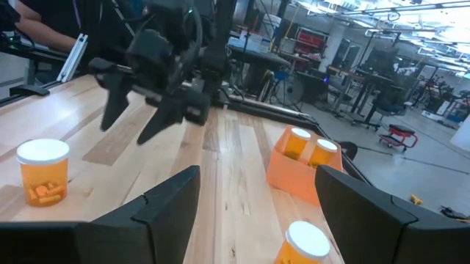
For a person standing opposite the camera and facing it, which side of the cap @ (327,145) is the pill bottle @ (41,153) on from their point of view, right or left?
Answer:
right
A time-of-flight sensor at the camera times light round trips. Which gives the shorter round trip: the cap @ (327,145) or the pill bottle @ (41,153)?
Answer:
the pill bottle
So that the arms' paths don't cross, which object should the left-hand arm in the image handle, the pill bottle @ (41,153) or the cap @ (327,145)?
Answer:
the pill bottle
